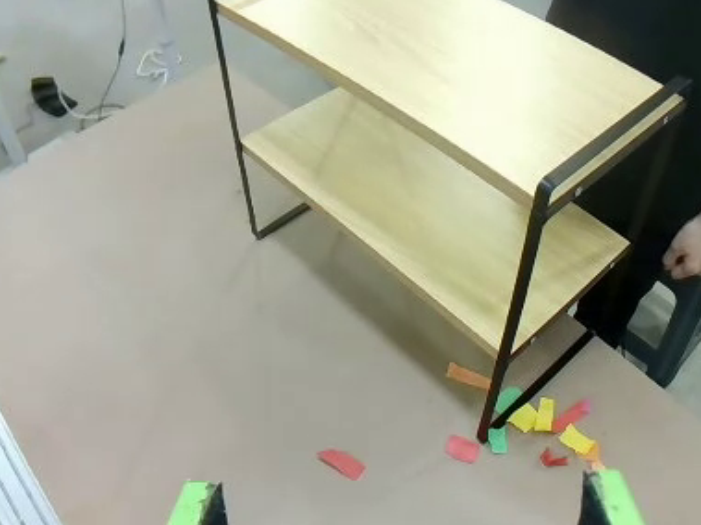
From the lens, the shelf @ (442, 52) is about 54 centimetres away.
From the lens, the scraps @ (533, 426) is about 68 centimetres away.
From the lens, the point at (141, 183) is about 95 centimetres away.
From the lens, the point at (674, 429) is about 67 centimetres away.
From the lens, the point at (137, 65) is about 271 centimetres away.
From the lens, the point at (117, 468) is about 67 centimetres away.
